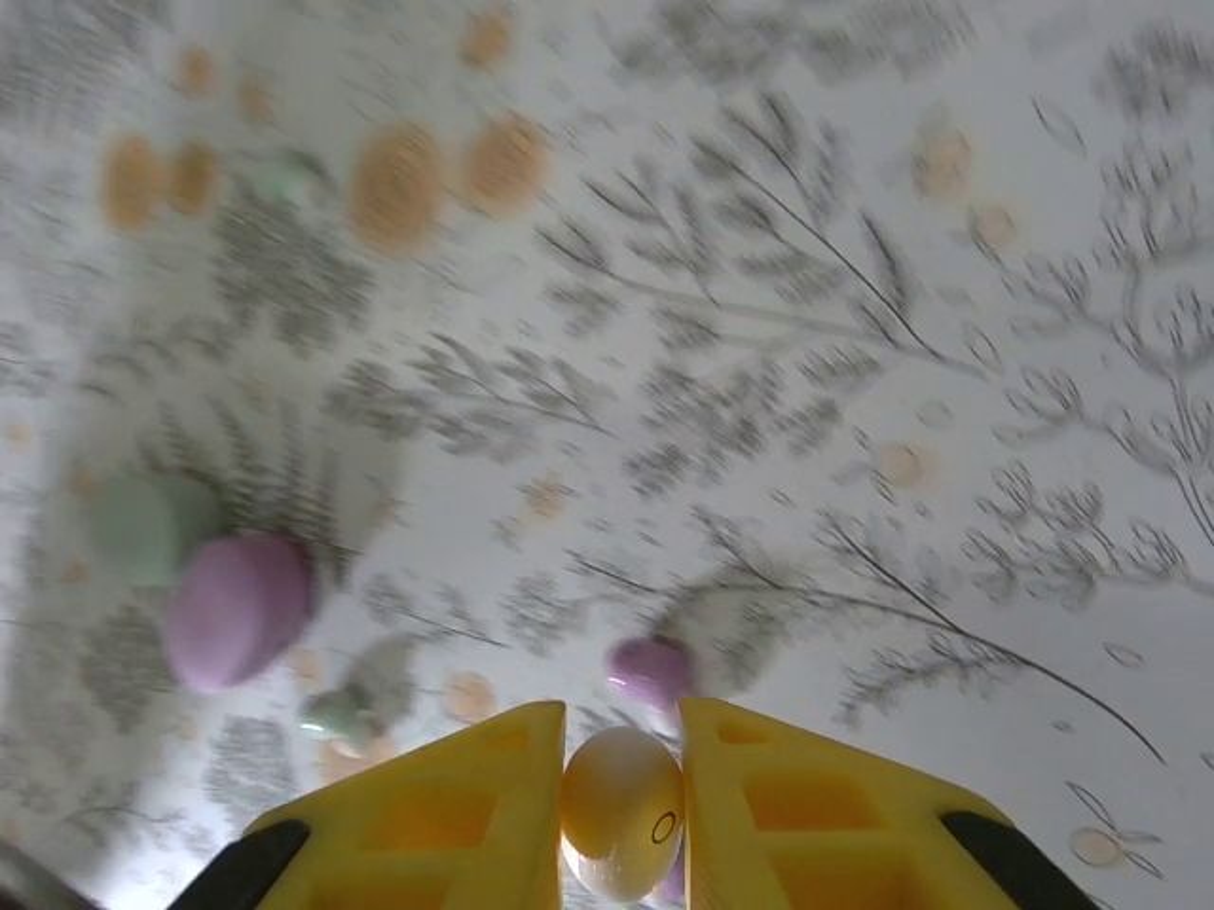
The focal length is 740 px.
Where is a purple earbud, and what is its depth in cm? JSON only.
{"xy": [649, 668], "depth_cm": 18.7}
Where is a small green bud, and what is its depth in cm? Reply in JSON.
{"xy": [342, 711], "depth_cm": 24.4}
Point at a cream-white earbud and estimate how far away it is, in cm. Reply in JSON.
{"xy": [621, 806], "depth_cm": 8.5}
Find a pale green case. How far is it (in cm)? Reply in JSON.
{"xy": [137, 527], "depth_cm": 26.4}
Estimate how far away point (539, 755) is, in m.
0.076
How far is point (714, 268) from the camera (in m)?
0.187
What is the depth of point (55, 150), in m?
0.325
